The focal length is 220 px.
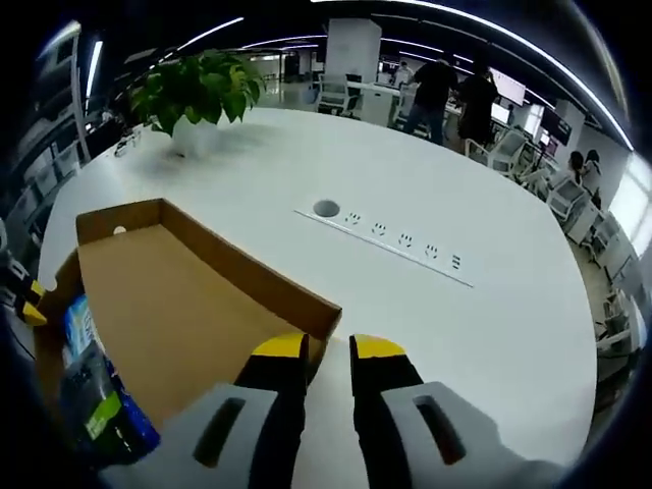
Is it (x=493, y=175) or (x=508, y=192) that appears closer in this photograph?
(x=508, y=192)

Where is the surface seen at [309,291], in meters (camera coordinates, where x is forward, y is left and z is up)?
(0.177, 0.015, -0.043)

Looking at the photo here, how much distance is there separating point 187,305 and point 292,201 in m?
0.230

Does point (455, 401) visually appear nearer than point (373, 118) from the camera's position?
Yes

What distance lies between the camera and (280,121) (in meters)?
0.702

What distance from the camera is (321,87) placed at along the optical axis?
2636mm

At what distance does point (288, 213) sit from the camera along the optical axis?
0.322 metres

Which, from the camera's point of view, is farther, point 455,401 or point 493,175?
point 493,175

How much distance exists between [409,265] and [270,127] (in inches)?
25.16

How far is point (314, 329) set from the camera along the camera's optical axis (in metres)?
0.180

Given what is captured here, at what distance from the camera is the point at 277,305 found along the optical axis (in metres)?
0.190

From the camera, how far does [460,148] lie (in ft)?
6.977

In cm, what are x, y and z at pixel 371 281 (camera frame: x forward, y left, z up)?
(24.5, -5.2, -4.8)

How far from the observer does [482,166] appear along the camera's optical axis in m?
0.587

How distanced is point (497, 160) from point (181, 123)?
2.360 metres

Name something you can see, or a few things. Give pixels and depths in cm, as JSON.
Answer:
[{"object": "potted plant", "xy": [199, 93], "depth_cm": 34.4}]

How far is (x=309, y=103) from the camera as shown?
387.1 centimetres

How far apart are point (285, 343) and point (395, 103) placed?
305.4 centimetres
